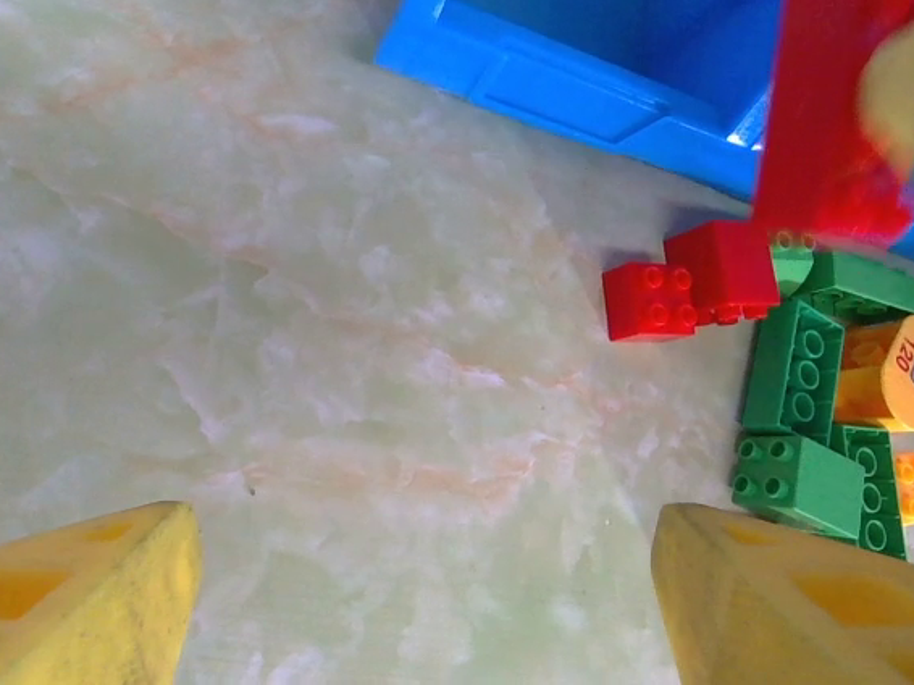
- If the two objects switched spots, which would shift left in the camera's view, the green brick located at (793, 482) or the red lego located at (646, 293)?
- the green brick
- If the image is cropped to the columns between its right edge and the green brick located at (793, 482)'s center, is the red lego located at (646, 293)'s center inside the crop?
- no
